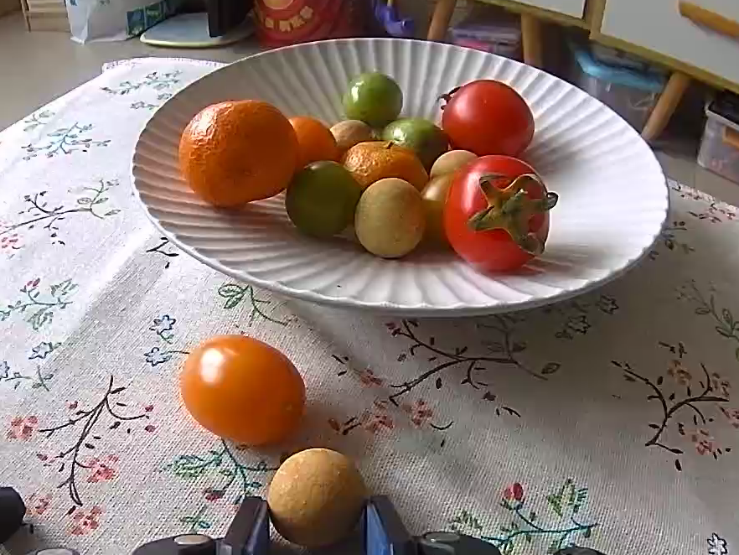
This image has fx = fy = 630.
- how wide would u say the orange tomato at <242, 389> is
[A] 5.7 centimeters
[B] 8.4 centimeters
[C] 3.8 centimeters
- [C]
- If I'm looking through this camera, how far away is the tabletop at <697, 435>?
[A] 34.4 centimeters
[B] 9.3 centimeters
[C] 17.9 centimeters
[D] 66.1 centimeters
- [C]
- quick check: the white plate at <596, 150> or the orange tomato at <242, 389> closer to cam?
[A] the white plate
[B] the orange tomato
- [B]
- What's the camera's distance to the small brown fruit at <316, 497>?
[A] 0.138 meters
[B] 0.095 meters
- [A]
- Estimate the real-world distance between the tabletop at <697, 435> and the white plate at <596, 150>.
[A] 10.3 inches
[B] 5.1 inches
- [B]
